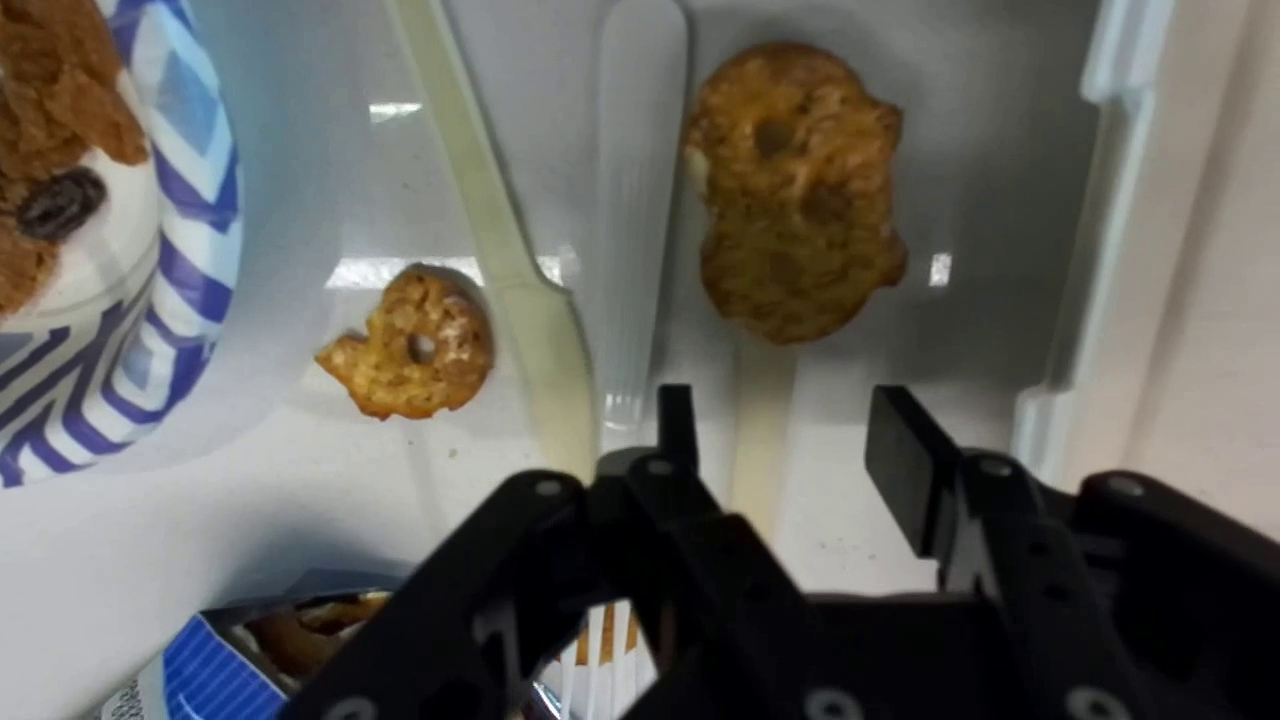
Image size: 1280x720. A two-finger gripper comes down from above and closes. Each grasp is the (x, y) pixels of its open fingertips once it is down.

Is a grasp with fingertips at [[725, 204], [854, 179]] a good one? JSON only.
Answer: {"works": false, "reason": "too_narrow"}

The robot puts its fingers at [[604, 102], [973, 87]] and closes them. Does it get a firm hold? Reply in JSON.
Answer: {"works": true}

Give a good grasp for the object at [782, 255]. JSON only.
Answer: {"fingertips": [[638, 214], [945, 168]]}

